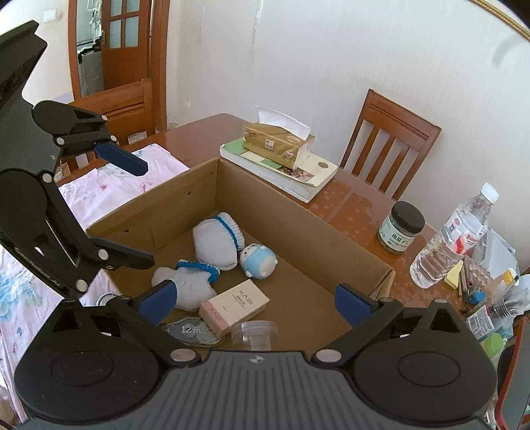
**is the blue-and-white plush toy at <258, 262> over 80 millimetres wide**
No.

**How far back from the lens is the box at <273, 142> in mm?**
Approx. 490 millimetres.

